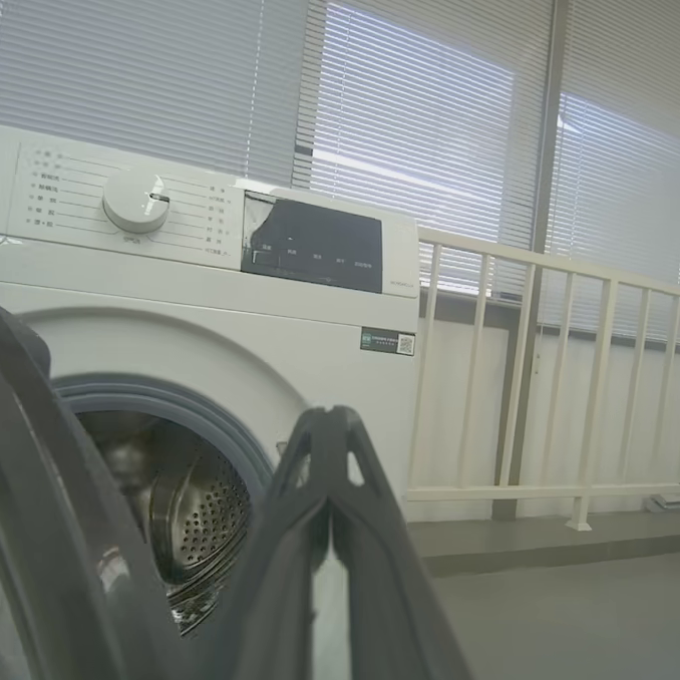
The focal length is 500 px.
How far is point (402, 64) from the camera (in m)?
1.42
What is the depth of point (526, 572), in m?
1.46
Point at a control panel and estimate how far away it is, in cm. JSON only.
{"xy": [121, 204], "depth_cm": 40.8}
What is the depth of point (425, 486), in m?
1.49
